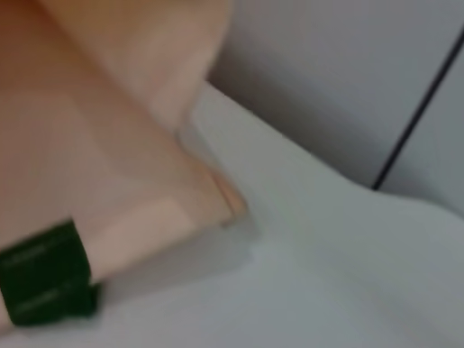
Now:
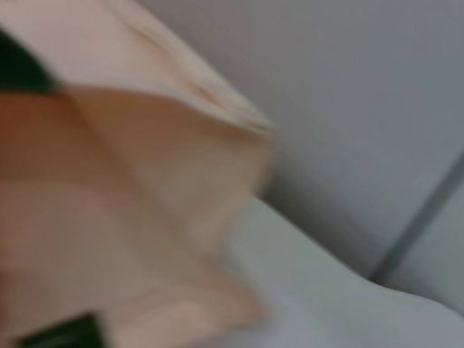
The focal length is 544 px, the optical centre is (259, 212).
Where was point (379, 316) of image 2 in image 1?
[362, 217]
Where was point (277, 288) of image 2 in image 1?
[254, 194]
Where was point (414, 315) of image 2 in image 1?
[399, 213]
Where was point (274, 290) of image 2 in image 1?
[251, 197]
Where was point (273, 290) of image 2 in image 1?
[250, 197]
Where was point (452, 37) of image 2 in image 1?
out of view
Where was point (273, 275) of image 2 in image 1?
[249, 183]
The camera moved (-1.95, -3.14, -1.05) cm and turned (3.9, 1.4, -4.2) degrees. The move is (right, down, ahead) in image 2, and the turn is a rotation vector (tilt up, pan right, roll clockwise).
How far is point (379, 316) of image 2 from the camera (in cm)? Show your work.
Match in image 1: (362, 217)
Lens distortion: small
With the camera's turn undone = (362, 217) rotated by (-3.9, -1.4, 4.2) degrees = (347, 261)
Disparity in y = 261 − 316 = -55 px
Pixels from centre = 261 − 212 = 49 px
Depth = (focal length × move down − pixels from centre × move ahead) / disparity = (544 × (-3.14) − 49 × (-1.05)) / (-55) = (-1708.16 − (-51.45)) / (-55) = -1656.71 / (-55) = 30.1 cm
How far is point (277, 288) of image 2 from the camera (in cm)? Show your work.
Match in image 1: (254, 194)
Lens distortion: small
With the camera's turn undone = (254, 194) rotated by (-3.9, -1.4, 4.2) degrees = (241, 230)
Disparity in y = 230 − 288 = -58 px
Pixels from centre = 230 − 212 = 18 px
Depth = (focal length × move down − pixels from centre × move ahead) / disparity = (544 × (-3.14) − 18 × (-1.05)) / (-58) = (-1708.16 − (-18.9)) / (-58) = -1689.26 / (-58) = 29.1 cm
